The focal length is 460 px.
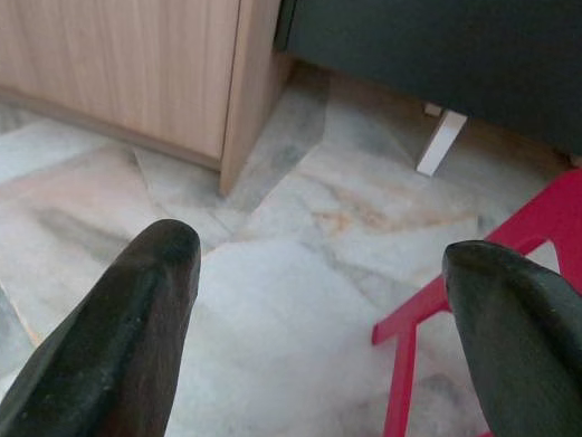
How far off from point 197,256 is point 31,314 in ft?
2.110

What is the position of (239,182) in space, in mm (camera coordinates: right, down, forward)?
(-99, -67, 868)

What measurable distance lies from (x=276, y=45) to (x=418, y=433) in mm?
648

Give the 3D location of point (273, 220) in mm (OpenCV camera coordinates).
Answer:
(-33, 5, 827)

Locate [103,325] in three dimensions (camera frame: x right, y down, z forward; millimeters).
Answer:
(-26, 15, 63)

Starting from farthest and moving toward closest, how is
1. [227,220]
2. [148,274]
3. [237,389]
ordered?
[227,220] → [237,389] → [148,274]

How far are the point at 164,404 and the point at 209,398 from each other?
57.9cm

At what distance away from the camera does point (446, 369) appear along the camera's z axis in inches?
28.17

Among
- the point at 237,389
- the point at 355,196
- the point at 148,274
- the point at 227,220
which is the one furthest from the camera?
the point at 355,196

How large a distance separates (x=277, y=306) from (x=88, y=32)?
0.494 m

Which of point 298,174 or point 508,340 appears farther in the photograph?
point 298,174

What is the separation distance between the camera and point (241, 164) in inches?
34.28

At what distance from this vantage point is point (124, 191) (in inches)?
31.45

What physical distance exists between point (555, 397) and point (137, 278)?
0.065 metres

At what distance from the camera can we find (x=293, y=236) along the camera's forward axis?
81.4cm

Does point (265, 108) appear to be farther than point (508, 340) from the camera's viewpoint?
Yes

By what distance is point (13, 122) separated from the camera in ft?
2.780

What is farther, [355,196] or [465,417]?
[355,196]

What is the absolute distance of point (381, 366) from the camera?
691 millimetres

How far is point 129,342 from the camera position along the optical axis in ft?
0.202

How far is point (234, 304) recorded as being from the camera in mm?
705

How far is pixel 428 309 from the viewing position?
577 mm

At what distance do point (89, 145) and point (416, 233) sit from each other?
0.643m
